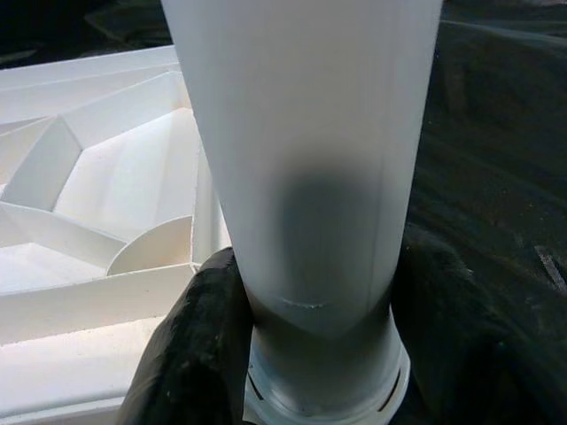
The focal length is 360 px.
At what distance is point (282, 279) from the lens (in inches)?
2.50

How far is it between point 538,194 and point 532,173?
0.019 m

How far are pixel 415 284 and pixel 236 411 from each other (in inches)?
1.63

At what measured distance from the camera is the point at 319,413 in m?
0.091

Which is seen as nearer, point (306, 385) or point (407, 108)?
point (407, 108)

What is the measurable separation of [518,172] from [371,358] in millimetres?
164

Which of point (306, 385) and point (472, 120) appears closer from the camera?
point (306, 385)

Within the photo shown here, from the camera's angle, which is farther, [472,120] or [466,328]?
[472,120]

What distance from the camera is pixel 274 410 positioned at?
92mm

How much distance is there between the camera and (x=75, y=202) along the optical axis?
21.0cm

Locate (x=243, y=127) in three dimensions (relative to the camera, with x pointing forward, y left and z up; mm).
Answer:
(52, 6, 12)

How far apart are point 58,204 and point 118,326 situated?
115mm

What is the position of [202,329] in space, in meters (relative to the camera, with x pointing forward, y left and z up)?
(0.062, 0.014, -0.021)

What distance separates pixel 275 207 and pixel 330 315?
2.6 cm

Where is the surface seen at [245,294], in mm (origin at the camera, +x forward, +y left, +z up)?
(75, 8, -18)

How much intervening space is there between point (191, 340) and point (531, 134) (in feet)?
0.795

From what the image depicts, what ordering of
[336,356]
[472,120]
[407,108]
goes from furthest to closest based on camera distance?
[472,120]
[336,356]
[407,108]

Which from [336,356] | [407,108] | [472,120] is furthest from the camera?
[472,120]

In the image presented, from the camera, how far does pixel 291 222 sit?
2.24 inches

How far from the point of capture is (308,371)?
81 millimetres

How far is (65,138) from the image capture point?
0.808 feet

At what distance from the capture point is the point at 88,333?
13.7 cm

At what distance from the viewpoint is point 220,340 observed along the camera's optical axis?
6.1 cm
